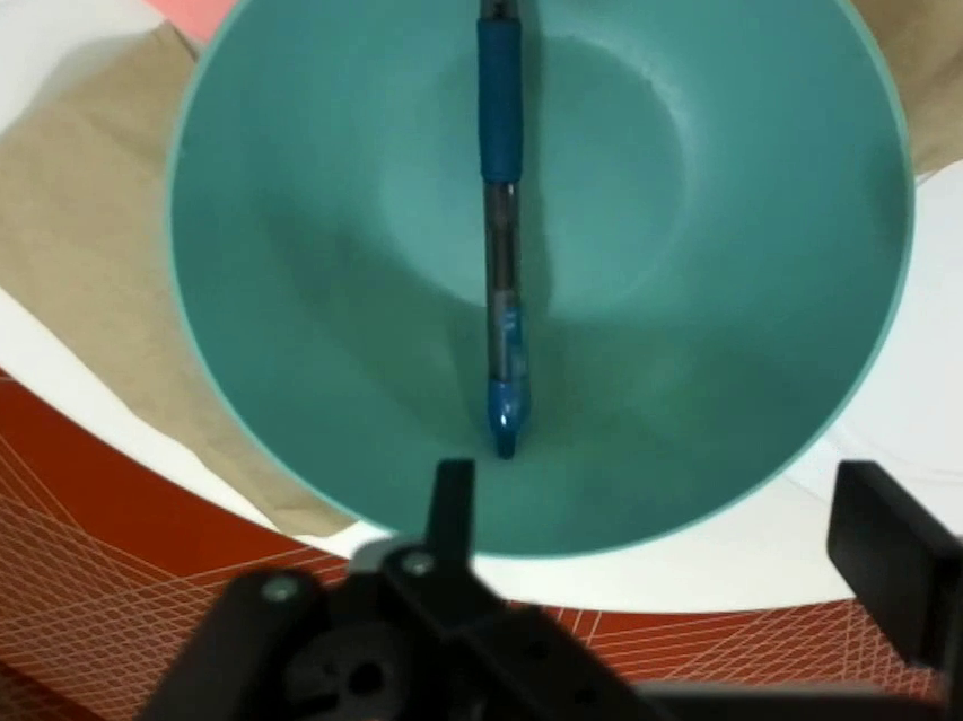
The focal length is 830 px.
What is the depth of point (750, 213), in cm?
22.9
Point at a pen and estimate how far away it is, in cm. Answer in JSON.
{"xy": [500, 114], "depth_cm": 21.5}
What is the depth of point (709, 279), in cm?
24.5
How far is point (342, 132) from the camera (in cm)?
22.4
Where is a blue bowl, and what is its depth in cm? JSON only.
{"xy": [278, 281], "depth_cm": 22.3}
